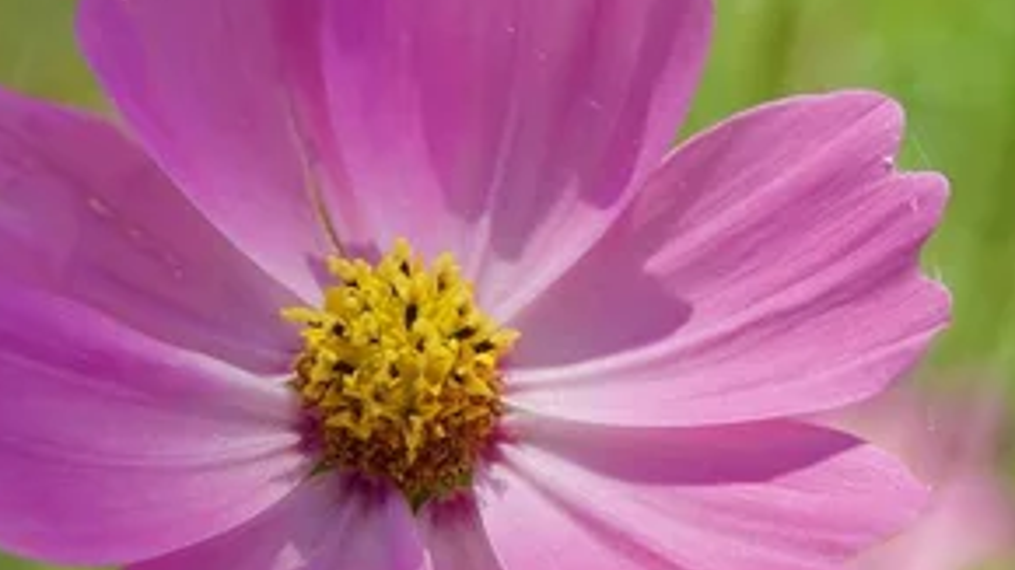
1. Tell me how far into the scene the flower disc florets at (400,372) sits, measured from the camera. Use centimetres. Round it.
26 centimetres.
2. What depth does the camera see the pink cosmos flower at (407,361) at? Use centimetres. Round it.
26 centimetres.
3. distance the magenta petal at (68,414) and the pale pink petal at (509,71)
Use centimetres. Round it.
4 centimetres.
